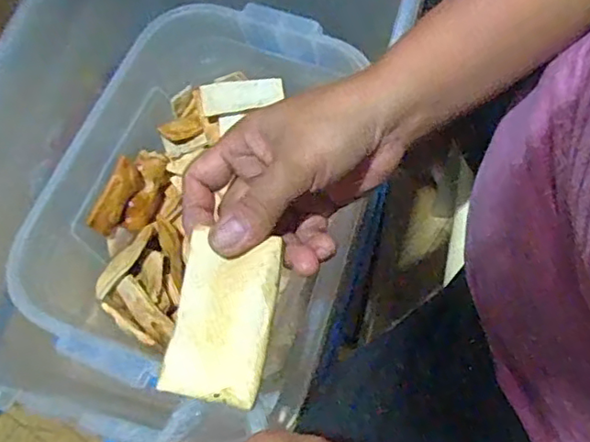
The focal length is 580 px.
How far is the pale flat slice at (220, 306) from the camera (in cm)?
29.1
